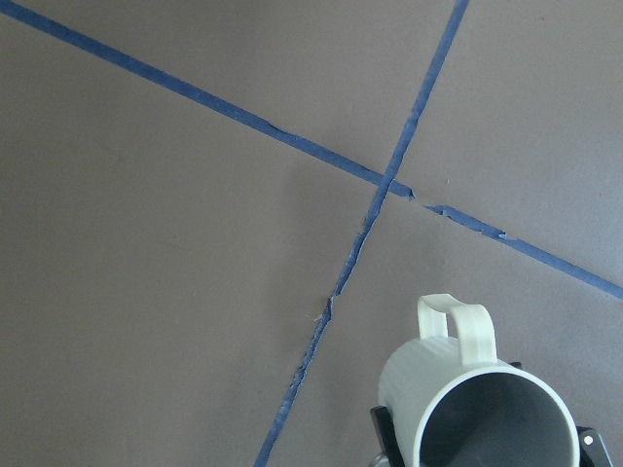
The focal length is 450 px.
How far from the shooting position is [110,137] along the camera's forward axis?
33.4 centimetres

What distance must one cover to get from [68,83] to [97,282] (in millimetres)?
147

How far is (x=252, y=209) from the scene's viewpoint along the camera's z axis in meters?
0.36

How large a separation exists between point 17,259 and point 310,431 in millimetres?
272

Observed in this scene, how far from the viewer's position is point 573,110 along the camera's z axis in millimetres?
407

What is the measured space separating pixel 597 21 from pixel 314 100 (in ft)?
0.88

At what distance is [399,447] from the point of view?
0.692 ft

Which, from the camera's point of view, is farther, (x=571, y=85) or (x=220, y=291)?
(x=571, y=85)

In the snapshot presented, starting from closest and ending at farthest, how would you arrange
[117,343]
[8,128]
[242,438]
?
[8,128] < [117,343] < [242,438]

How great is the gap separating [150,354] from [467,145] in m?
0.32

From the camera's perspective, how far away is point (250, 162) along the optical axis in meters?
0.36

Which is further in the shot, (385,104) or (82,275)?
(385,104)

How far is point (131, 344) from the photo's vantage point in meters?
0.36

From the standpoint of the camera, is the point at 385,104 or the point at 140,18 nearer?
the point at 140,18

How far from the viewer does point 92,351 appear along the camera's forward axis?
0.35m

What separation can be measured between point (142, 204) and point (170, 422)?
0.588 ft

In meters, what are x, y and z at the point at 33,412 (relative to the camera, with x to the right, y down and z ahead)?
(-0.215, 0.136, 0.348)

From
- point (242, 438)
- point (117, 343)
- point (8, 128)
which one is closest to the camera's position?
point (8, 128)

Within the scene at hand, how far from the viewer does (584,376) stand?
1.467 ft

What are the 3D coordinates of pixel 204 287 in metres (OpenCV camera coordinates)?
(-0.086, 0.041, 0.363)

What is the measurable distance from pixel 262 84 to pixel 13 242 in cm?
21.9

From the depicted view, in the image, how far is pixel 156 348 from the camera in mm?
361

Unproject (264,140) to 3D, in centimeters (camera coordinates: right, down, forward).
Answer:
(-3.8, -7.5, 35.7)
